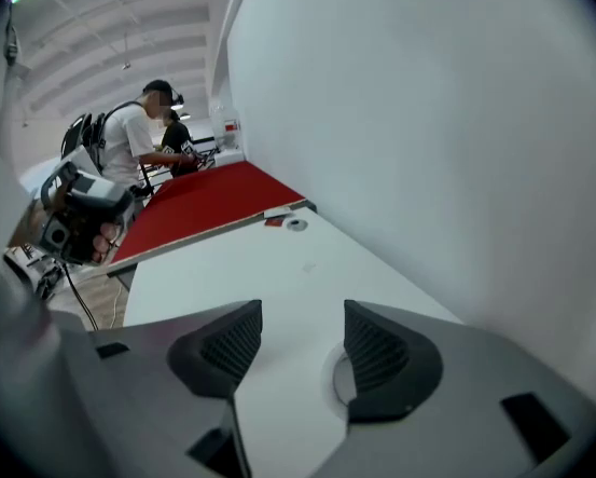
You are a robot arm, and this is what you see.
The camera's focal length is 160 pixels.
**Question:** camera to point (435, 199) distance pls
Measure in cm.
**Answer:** 24.4 cm

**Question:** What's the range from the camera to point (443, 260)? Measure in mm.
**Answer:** 263 mm

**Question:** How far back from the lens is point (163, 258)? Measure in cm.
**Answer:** 39.4 cm

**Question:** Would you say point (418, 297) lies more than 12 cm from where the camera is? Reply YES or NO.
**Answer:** YES

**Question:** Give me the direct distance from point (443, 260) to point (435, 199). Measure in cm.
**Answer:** 12.5 cm

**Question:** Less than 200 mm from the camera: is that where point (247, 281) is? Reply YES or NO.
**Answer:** NO

